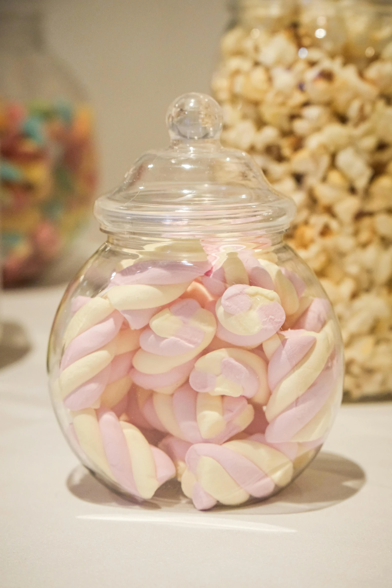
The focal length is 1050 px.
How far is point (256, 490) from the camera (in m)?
0.34
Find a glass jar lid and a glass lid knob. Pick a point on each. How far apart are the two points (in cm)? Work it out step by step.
Glass jar lid: at (194, 185), depth ~ 34.6 cm
Glass lid knob: at (194, 117), depth ~ 35.0 cm
Gap in the image plane ~ 2.3 cm
Depth gap = 35.0 - 34.6 = 0.4 cm
Distance = sqrt(gap in the image plane**2 + depth gap**2) = sqrt(2.3**2 + 0.4**2) = 2.3 cm
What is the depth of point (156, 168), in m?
0.35
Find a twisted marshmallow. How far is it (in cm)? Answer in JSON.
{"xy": [190, 414], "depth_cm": 32.8}
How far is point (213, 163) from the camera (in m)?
0.35
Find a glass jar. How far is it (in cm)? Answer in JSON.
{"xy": [195, 331], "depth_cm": 32.1}
